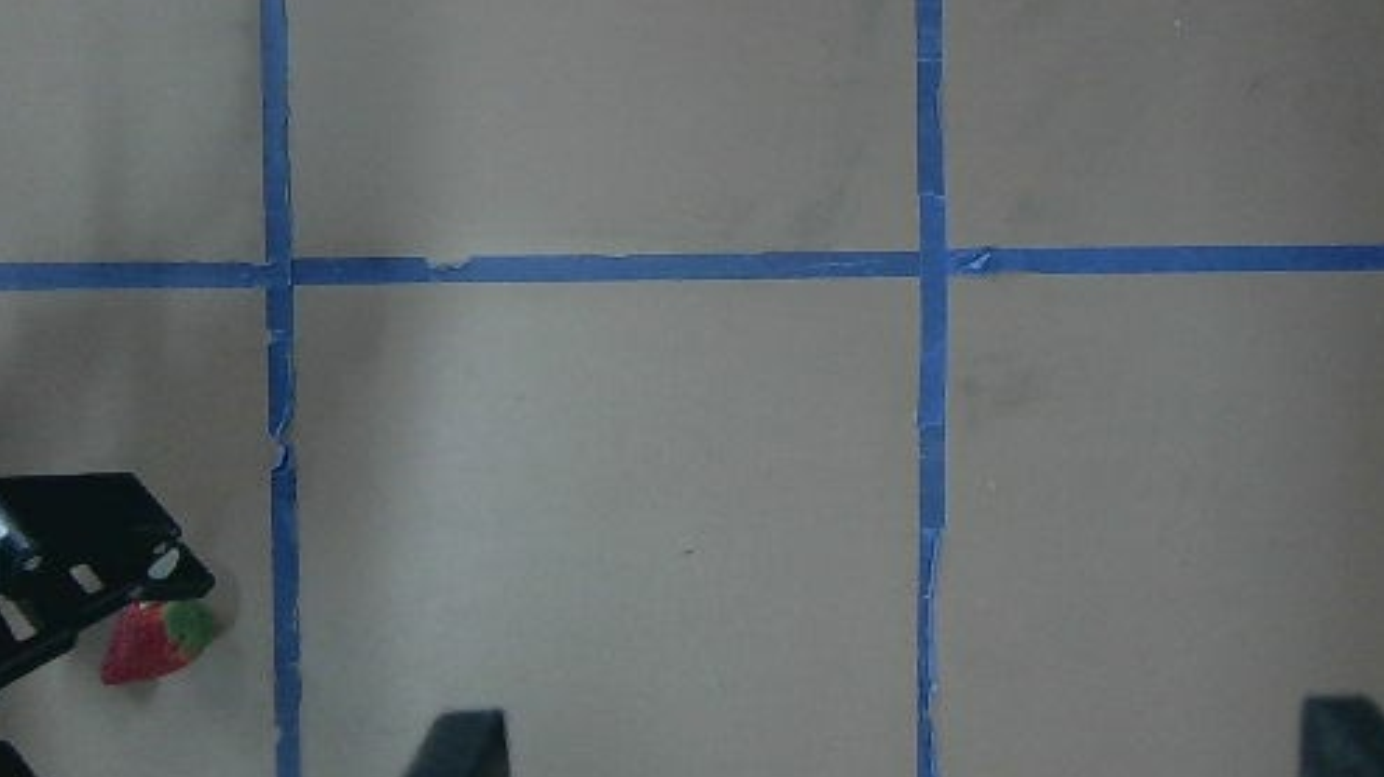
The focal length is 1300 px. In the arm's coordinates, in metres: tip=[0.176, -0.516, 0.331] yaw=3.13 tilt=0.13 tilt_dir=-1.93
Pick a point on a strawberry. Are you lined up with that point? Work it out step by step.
Strawberry: at (157, 638)
Spot straight below the gripper: (802, 437)
Error right in the picture ~ -0.233 m
Error up in the picture ~ -0.065 m
Picture right, in the arm's axes = (cos(yaw), sin(yaw)) = (cos(3.13), sin(3.13)) = (-1.000, 0.012)
Picture up, in the arm's axes = (-sin(yaw), cos(yaw)) = (-0.012, -1.000)
Move = error right * picture right + error up * picture up = -0.233 * (-1.000, 0.012) + (-0.065) * (-0.012, -1.000) = (0.234, 0.062) m
New position = tip + move = (0.176, -0.516) + (0.234, 0.062) = (0.410, -0.454) m
Length of the move = sqrt(0.234**2 + 0.062**2) = 0.242 m
Lined up (within 0.02 m)? 0.242 >= 0.02, so no
